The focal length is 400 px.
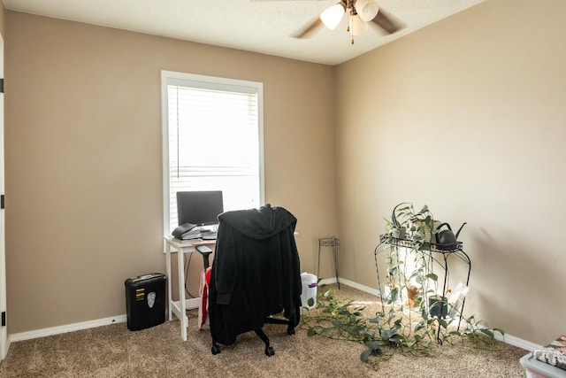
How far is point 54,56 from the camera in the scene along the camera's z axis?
10.6 ft

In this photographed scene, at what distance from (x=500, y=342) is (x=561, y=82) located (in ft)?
6.12

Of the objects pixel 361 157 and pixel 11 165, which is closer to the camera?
pixel 11 165

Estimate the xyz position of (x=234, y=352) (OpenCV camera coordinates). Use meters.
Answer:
(-0.34, 1.15, 2.78)

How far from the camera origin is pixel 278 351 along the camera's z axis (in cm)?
280

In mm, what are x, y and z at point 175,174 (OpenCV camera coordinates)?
(-1007, -133, 3715)

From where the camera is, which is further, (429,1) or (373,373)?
(429,1)

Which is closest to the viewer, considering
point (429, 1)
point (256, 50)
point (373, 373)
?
point (373, 373)

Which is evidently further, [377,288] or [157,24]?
[377,288]

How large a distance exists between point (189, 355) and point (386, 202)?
233cm

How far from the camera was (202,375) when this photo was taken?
97.5 inches

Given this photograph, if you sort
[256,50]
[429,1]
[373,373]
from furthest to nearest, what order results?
1. [256,50]
2. [429,1]
3. [373,373]

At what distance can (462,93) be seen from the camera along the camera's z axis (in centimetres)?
322

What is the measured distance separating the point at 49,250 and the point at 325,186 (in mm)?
2802

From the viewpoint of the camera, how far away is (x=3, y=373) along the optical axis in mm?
2555

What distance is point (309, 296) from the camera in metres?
3.56

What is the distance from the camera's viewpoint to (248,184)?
4.12 meters

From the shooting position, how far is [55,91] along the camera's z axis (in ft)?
10.6

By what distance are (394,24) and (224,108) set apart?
1.97 m

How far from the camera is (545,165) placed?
8.79 ft

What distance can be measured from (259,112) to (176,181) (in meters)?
1.14

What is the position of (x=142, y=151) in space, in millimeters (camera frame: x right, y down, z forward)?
(-1254, -332, 3545)

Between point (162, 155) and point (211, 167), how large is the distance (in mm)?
495
